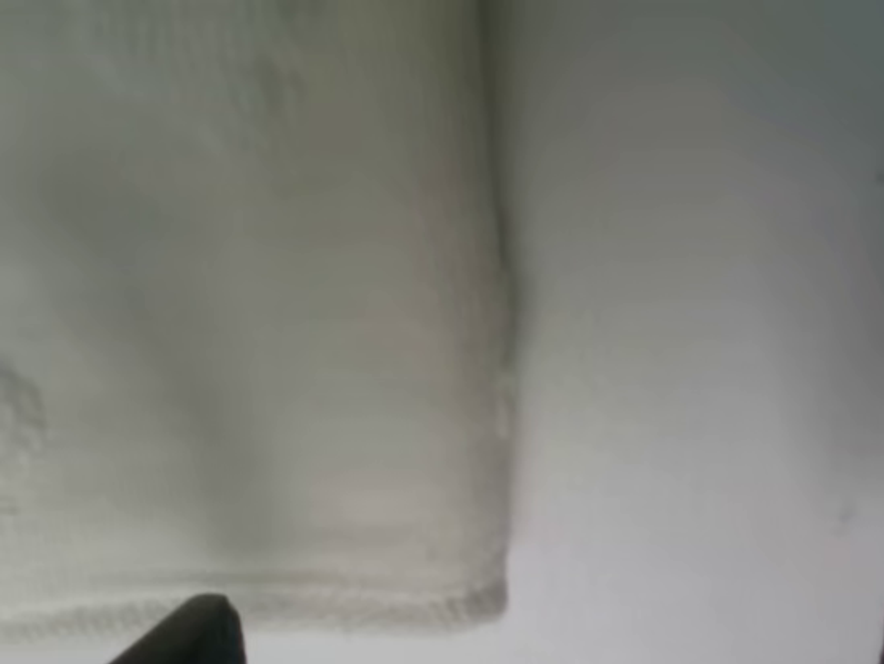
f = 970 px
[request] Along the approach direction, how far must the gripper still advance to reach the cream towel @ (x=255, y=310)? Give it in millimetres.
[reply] 30 mm.
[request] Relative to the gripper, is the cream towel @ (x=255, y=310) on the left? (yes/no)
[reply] Yes.
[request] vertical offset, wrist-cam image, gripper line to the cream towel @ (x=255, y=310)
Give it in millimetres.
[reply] Up: 33 mm.
